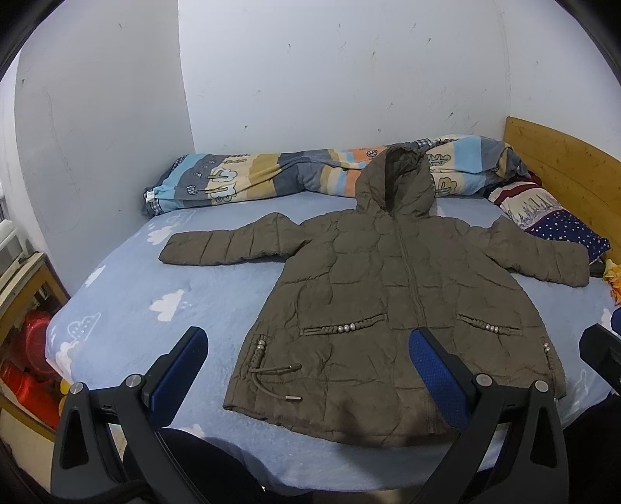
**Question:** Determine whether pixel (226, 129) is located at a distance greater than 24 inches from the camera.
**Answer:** Yes.

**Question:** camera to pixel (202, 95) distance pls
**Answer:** 104.7 centimetres.

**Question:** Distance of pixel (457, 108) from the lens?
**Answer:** 93.7 centimetres.

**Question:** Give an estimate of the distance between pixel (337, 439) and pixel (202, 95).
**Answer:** 158.3 centimetres.

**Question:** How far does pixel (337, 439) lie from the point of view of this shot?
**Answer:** 23.3 centimetres.

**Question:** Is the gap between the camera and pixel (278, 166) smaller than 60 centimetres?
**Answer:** No.

